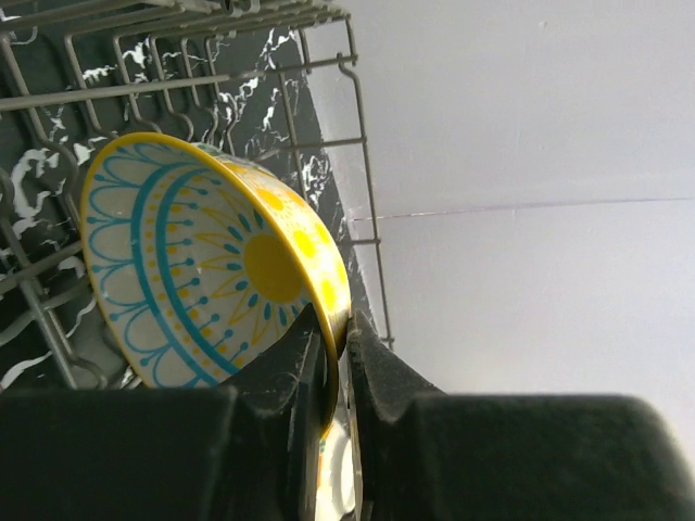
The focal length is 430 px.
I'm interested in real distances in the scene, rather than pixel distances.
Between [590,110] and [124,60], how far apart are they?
1.600 feet

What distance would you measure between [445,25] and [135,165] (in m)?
0.41

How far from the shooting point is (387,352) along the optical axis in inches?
3.99

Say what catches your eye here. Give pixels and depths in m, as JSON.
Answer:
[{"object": "yellow-and-blue bowl", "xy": [206, 271], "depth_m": 0.185}]

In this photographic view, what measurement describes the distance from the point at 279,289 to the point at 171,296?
5.2cm

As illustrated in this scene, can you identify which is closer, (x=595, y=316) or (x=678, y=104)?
(x=678, y=104)

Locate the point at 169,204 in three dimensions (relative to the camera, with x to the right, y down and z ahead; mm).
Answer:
(-67, -23, 168)

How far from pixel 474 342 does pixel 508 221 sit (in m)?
0.29

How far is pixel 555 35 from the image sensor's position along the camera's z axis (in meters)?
0.44

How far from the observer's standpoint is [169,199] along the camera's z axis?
0.17 m

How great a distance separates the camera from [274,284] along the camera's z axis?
6.93 inches

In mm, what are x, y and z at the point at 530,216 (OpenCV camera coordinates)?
(268, -66, 595)

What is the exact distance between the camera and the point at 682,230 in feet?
1.88

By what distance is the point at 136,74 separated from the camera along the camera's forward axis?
22.0cm

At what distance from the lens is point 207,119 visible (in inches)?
11.14

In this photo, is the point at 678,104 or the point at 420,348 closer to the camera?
the point at 678,104

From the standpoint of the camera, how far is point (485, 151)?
538mm

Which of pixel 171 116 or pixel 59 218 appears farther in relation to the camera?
pixel 171 116
